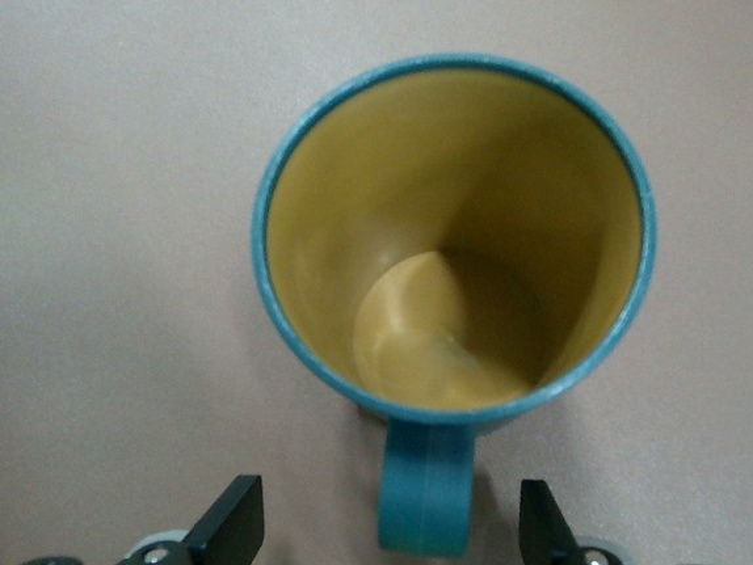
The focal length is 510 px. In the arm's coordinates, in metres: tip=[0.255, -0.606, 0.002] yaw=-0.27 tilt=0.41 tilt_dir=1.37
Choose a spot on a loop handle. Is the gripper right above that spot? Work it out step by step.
Loop handle: pixel (424, 492)
Where the gripper would land: (391, 512)
Offset right in the image: about 0.014 m
Offset up in the image: about 0.006 m
Image right, in the arm's axes = (cos(yaw), sin(yaw)) = (cos(-0.27), sin(-0.27)) = (0.964, -0.267)
Image up, in the arm's axes = (-sin(yaw), cos(yaw)) = (0.267, 0.964)
Move = offset right * image right + offset up * image up = 0.014 * (0.964, -0.267) + 0.006 * (0.267, 0.964) = (0.015, 0.002) m
Target = tip + move = (0.255, -0.606) + (0.015, 0.002) = (0.270, -0.604) m
Distance to move = sqrt(0.015^2 + 0.002^2) = 0.015 m
Lined up (within 0.02 m)? 0.015 < 0.02, so yes
